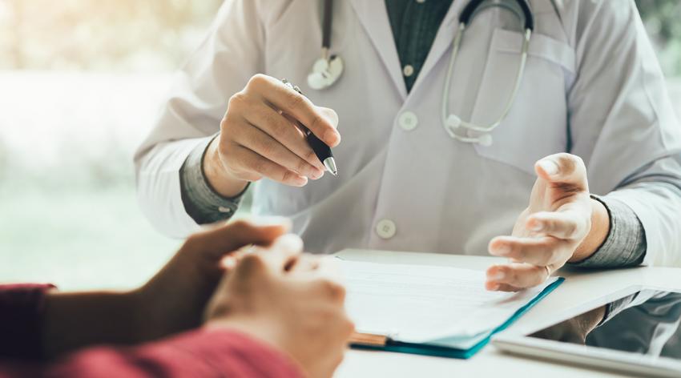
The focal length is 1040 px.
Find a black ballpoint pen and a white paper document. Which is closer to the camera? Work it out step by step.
Black ballpoint pen: pixel (317, 142), depth ≈ 104.4 cm
White paper document: pixel (427, 302), depth ≈ 92.1 cm
Depths: 92.1 < 104.4
Answer: white paper document
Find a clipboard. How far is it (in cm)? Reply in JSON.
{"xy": [442, 349], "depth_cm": 82.5}
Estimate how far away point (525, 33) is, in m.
1.267
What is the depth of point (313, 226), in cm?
131.8
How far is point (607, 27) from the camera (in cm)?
126.6
